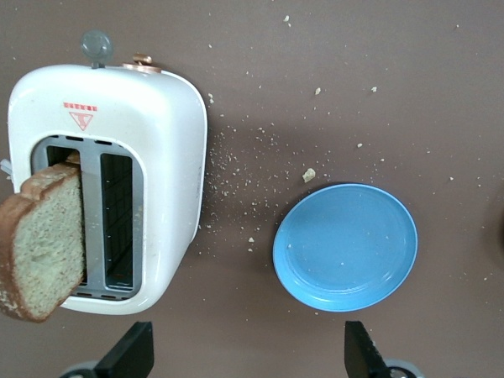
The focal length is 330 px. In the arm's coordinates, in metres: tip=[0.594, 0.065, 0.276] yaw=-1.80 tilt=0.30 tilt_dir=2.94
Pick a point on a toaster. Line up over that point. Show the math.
Toaster: pixel (132, 118)
Spot straight below the gripper: (260, 171)
Gap right in the image ~ -0.091 m
Gap up in the image ~ 0.090 m
Image right, in the arm's axes = (cos(yaw), sin(yaw)) = (cos(-1.80), sin(-1.80)) = (-0.227, -0.974)
Image up, in the arm's axes = (-sin(yaw), cos(yaw)) = (0.974, -0.227)
Move = gap right * image right + gap up * image up = -0.091 * (-0.227, -0.974) + 0.090 * (0.974, -0.227) = (0.108, 0.068) m
Goal = tip + move = (0.594, 0.065) + (0.108, 0.068) = (0.702, 0.133) m
Length of the move = sqrt(0.108**2 + 0.068**2) = 0.128 m
Lined up before the move (within 0.02 m)? 0.128 >= 0.02, so no
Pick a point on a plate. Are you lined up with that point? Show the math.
Plate: pixel (345, 244)
Spot straight below the gripper: (260, 171)
Gap right in the image ~ 0.117 m
Gap up in the image ~ -0.107 m
Image right, in the arm's axes = (cos(yaw), sin(yaw)) = (cos(-1.80), sin(-1.80)) = (-0.227, -0.974)
Image up, in the arm's axes = (-sin(yaw), cos(yaw)) = (0.974, -0.227)
Move = gap right * image right + gap up * image up = 0.117 * (-0.227, -0.974) + (-0.107) * (0.974, -0.227) = (-0.131, -0.090) m
Goal = tip + move = (0.594, 0.065) + (-0.131, -0.090) = (0.463, -0.025) m
Length of the move = sqrt((-0.131)**2 + (-0.090)**2) = 0.159 m
Lined up (within 0.02 m)? 0.159 >= 0.02, so no
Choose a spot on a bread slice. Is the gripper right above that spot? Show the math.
Bread slice: pixel (41, 218)
Spot straight below the gripper: (260, 171)
Gap right in the image ~ -0.150 m
Gap up in the image ~ 0.028 m (measured in the arm's xy plane; from this camera angle, the point appears below the landing spot)
Image right, in the arm's axes = (cos(yaw), sin(yaw)) = (cos(-1.80), sin(-1.80)) = (-0.227, -0.974)
Image up, in the arm's axes = (-sin(yaw), cos(yaw)) = (0.974, -0.227)
Move = gap right * image right + gap up * image up = -0.150 * (-0.227, -0.974) + 0.028 * (0.974, -0.227) = (0.061, 0.140) m
Goal = tip + move = (0.594, 0.065) + (0.061, 0.140) = (0.655, 0.205) m
Length of the move = sqrt(0.061**2 + 0.140**2) = 0.153 m
Lined up (within 0.02 m)? 0.153 >= 0.02, so no
